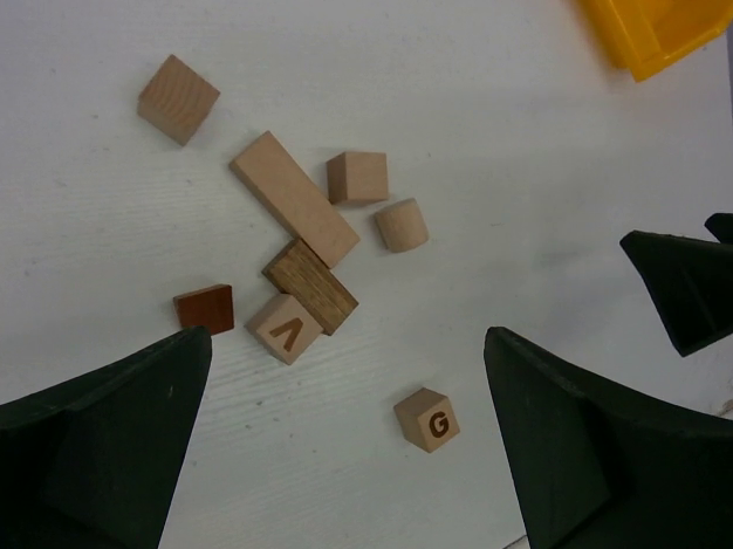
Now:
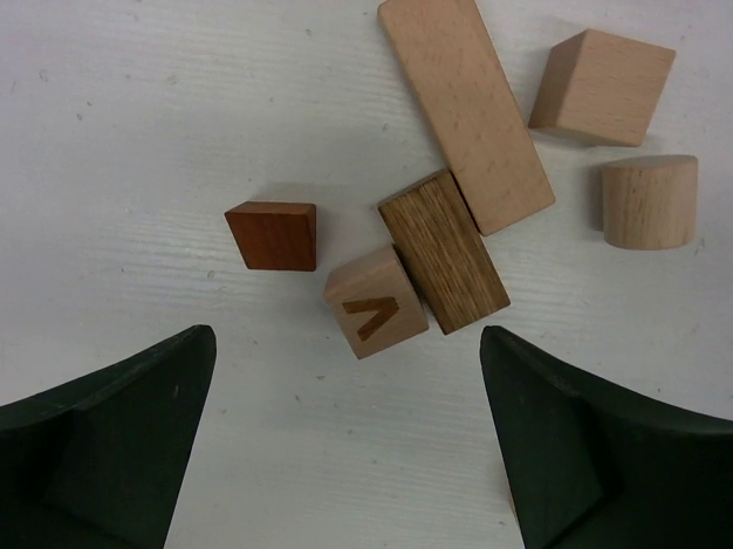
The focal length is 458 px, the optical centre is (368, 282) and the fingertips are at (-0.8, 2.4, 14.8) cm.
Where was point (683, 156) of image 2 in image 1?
[408, 199]
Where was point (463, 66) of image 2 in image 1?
[288, 180]
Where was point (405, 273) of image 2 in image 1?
[299, 301]
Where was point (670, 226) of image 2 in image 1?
[418, 233]
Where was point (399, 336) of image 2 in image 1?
[307, 342]
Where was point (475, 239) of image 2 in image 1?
[327, 272]
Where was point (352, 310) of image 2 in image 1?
[276, 334]
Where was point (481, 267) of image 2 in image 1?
[336, 287]
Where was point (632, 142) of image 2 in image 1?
[384, 198]
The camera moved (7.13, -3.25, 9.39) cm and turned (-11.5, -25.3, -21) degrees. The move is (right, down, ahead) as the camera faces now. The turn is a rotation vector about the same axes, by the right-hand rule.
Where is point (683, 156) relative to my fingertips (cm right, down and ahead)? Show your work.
Same point in image 1: (408, 199)
Lens distortion: small, but there's too little parallax to triangulate reliably
Estimated depth: about 16.2 cm
Right of the camera: about 11.3 cm
Down from the camera: about -4.5 cm
Offset = (right, down, depth) - fingertips = (11.3, -4.5, 16.2) - (-0.8, 2.4, 14.8) = (12.1, -6.9, 1.4) cm
Between the fingers? no
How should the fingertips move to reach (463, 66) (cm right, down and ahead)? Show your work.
Same point in image 1: (288, 180)
Lens distortion: small
Without the rotation = (288, 180) rotated by (11.5, 25.3, 21) degrees = (558, 86)
Parallax in x = 558 - 463 = 95 px
Pixels from centre = 558 - 368 = 190 px
Depth = (focal length * move right - pixels from centre * move ahead) / parallax = (458 * 7.13 - 190 * 9.39) / 95 = (3265.54 - 1784.1) / 95 = 1481.44 / 95 = 15.6 cm
Right of the camera = (x - centre x) * depth / focal length = (463 - 368) * 15.6 / 458 = 3.2 cm
Down from the camera = (y - centre y) * depth / focal length = (66 - 282) * 15.6 / 458 = -7.4 cm
Offset = (right, down, depth) - fingertips = (3.2, -7.4, 15.6) - (-0.8, 2.4, 14.8) = (4.0, -9.8, 0.8) cm
Between the fingers? no
